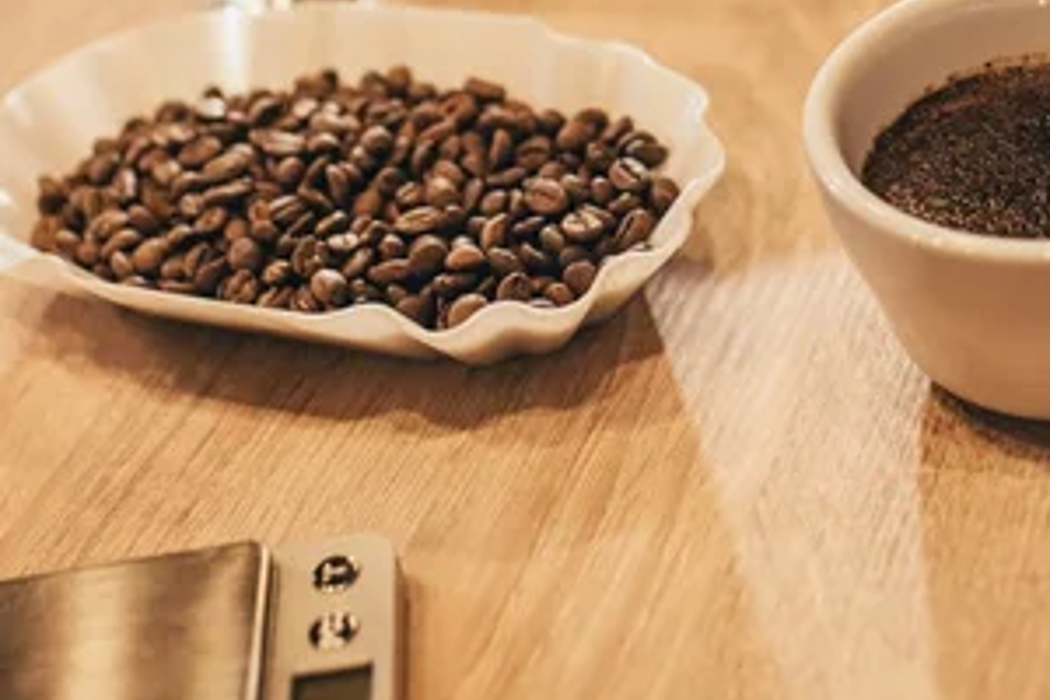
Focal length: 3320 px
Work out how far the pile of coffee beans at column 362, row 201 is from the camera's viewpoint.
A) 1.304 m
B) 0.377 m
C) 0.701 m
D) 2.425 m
C
